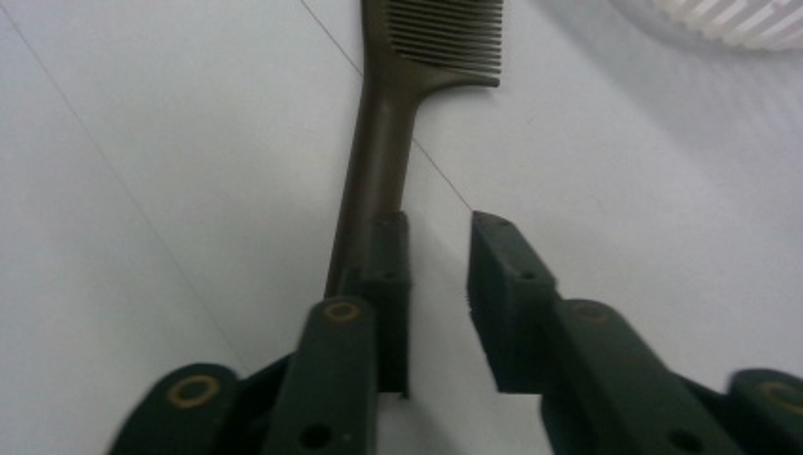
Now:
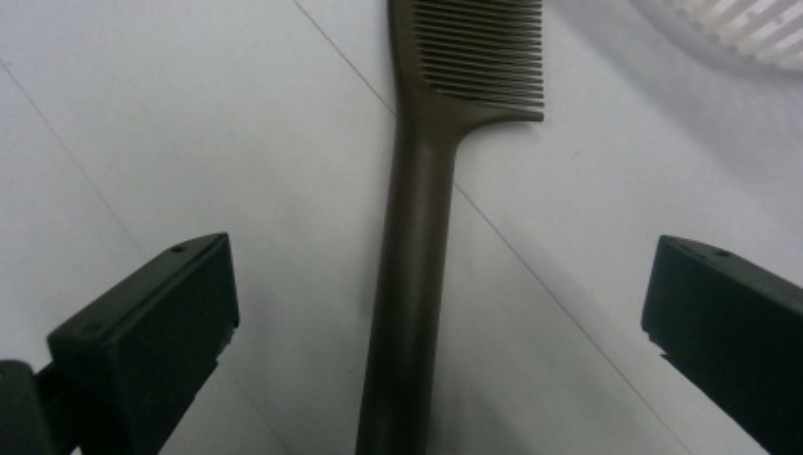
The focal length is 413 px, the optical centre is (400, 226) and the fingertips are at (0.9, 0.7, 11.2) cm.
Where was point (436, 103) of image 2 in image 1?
[399, 66]
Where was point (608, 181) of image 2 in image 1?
[559, 145]
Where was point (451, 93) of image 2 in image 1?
[415, 59]
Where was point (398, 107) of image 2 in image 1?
[365, 69]
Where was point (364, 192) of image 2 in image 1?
[333, 147]
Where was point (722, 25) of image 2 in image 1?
[687, 12]
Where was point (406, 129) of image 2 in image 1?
[369, 88]
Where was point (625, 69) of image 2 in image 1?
[583, 43]
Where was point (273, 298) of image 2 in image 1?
[247, 241]
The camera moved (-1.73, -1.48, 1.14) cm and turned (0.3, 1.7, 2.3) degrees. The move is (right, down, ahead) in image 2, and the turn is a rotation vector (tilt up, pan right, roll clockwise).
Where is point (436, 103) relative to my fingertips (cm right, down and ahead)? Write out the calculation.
In image 1: (399, 66)
Lens distortion: small
Corrected for the turn = (399, 66) rotated by (-0.3, -1.7, -2.3) degrees = (380, 69)
Disparity in x = 380 - 436 = -56 px
Pixels from centre = 380 - 400 = -20 px
Depth = (focal length * move right - pixels from centre * move ahead) / disparity = (413 * (-1.73) - (-20) * 1.14) / (-56) = (-714.49 - (-22.8)) / (-56) = -691.69 / (-56) = 12.4 cm
Right of the camera = (x - centre x) * depth / focal length = (436 - 400) * 12.4 / 413 = 1.1 cm
Down from the camera = (y - centre y) * depth / focal length = (103 - 226) * 12.4 / 413 = -3.7 cm
Offset = (right, down, depth) - fingertips = (1.1, -3.7, 12.4) - (0.9, 0.7, 11.2) = (0.2, -4.4, 1.2) cm
Between the fingers? no
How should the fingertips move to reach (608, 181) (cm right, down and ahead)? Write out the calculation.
In image 1: (559, 145)
Lens distortion: small
Corrected for the turn = (559, 145) rotated by (-0.3, -1.7, -2.3) degrees = (542, 142)
Disparity in x = 542 - 608 = -66 px
Pixels from centre = 542 - 400 = 142 px
Depth = (focal length * move right - pixels from centre * move ahead) / disparity = (413 * (-1.73) - 142 * 1.14) / (-66) = (-714.49 - 161.88) / (-66) = -876.37 / (-66) = 13.3 cm
Right of the camera = (x - centre x) * depth / focal length = (608 - 400) * 13.3 / 413 = 6.7 cm
Down from the camera = (y - centre y) * depth / focal length = (181 - 226) * 13.3 / 413 = -1.4 cm
Offset = (right, down, depth) - fingertips = (6.7, -1.4, 13.3) - (0.9, 0.7, 11.2) = (5.8, -2.1, 2.1) cm
Between the fingers? no
